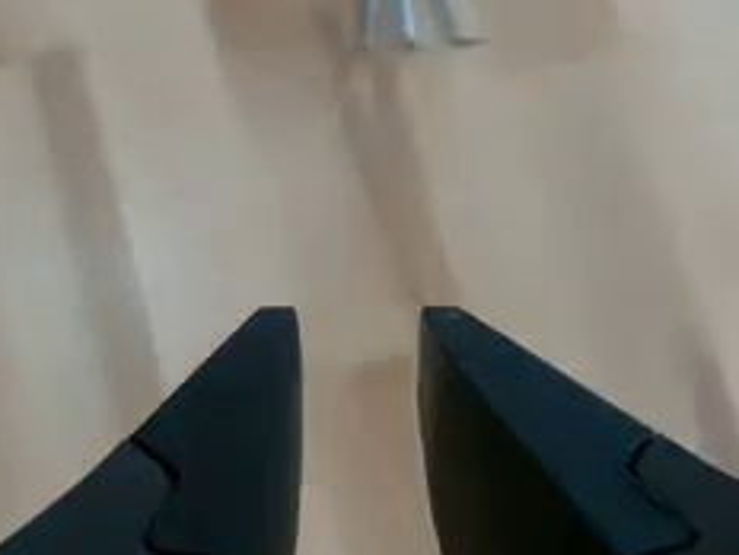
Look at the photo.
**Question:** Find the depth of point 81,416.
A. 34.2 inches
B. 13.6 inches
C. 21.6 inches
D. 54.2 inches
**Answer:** B

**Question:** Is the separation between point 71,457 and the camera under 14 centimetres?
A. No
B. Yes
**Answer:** A

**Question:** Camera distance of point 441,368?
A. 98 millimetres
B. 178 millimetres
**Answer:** A

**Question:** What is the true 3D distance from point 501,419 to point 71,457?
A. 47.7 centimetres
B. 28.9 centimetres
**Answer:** B

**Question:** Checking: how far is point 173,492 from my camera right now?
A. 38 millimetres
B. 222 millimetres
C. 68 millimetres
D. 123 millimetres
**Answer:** C

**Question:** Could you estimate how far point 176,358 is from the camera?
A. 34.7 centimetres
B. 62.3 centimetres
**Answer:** A

